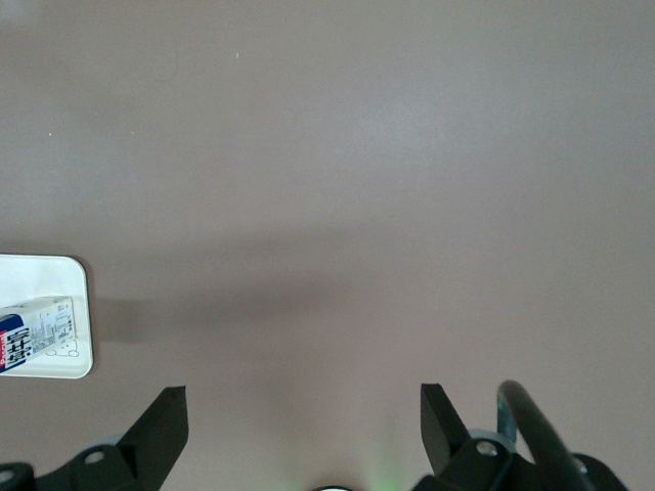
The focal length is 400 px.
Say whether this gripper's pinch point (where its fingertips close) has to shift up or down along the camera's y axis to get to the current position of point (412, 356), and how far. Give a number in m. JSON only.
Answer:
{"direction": "down", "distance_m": 0.125}

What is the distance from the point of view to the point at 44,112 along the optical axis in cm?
62.0

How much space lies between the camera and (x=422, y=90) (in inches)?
23.18

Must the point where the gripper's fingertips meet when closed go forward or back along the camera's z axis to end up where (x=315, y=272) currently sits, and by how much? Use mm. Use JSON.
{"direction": "forward", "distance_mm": 485}

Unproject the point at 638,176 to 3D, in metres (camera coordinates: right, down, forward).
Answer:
(0.470, -0.108, 0.598)

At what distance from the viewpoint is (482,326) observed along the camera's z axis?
653 millimetres

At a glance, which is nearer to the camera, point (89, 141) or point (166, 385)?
point (89, 141)

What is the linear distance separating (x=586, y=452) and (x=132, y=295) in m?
0.834

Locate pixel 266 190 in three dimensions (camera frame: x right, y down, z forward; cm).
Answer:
(-10.0, -8.9, 62.7)

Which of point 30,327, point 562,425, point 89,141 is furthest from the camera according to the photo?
point 562,425

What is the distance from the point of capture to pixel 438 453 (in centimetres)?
12.5

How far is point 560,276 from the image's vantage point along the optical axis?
0.632 metres

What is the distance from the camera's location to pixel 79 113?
617 mm

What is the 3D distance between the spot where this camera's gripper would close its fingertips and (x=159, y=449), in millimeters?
59

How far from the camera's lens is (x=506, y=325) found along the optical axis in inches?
25.64

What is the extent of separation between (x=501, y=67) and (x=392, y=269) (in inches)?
13.53

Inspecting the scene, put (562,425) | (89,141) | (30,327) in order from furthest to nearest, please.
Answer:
(562,425), (89,141), (30,327)

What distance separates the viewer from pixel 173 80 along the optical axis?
0.602 metres

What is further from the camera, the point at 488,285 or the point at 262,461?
the point at 262,461

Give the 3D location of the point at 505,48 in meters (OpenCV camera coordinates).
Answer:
(0.256, -0.290, 0.573)

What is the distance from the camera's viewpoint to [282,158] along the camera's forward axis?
617 mm

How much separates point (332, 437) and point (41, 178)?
65.8 cm

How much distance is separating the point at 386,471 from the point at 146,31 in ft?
2.731

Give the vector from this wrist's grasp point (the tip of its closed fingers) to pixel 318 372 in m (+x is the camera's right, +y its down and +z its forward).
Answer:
(-0.008, 0.157, 0.518)

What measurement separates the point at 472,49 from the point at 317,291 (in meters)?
0.435

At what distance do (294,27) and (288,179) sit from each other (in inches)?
8.78

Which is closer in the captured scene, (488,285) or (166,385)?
(488,285)
